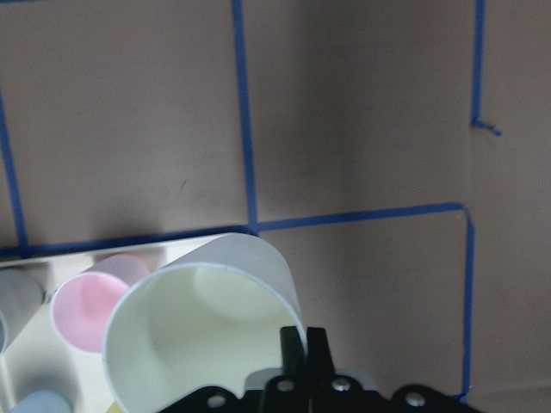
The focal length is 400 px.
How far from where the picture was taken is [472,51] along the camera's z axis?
449 mm

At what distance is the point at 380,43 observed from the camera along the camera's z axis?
434 millimetres

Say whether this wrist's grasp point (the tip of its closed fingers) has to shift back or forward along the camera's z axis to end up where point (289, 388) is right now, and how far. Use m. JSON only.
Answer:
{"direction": "back", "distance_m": 0.049}

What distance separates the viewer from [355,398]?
107 mm

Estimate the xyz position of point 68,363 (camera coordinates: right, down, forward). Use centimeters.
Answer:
(-21.9, 16.3, 41.7)

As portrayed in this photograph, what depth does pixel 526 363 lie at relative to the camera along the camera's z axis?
1.648ft

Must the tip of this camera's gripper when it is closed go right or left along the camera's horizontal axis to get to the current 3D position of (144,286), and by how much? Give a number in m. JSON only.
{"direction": "left", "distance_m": 0.067}

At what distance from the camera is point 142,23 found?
15.71 inches

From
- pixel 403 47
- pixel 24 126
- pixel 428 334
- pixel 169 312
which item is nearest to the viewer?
pixel 169 312

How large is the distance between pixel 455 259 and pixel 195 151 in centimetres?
32.5

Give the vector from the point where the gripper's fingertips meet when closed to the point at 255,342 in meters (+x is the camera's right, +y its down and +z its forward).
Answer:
(-0.025, 0.016, 0.058)

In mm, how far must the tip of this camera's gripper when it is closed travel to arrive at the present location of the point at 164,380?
70

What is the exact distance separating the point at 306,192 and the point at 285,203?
0.027 m

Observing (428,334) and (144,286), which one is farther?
(428,334)

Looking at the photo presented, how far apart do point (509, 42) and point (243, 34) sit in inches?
11.95

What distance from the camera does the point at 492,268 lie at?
0.481 meters

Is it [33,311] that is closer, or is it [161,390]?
[161,390]

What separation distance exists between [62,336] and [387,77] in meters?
0.414

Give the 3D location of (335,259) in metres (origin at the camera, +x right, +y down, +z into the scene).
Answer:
(0.065, 0.058, 0.452)

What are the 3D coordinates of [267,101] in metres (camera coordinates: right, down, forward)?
(-0.011, -0.113, 0.424)

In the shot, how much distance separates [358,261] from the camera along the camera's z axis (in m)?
0.456

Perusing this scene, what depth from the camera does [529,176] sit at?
0.476m

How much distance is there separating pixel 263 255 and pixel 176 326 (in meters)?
0.062

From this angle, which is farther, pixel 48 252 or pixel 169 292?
pixel 48 252

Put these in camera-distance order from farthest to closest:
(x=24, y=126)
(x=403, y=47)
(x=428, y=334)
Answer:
(x=428, y=334)
(x=403, y=47)
(x=24, y=126)

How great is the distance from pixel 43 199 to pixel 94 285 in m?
0.107

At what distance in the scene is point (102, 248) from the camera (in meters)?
0.415
